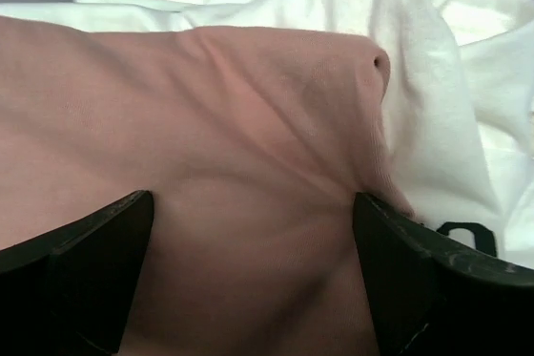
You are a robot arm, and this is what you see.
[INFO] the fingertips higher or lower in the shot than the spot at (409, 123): Lower
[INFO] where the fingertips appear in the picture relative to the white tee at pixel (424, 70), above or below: Below
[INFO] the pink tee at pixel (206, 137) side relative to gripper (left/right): Left
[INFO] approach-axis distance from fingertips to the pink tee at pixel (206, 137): 2.1 centimetres
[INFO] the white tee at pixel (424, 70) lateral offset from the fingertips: Right 6.0 centimetres
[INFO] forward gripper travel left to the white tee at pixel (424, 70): 2.3 centimetres
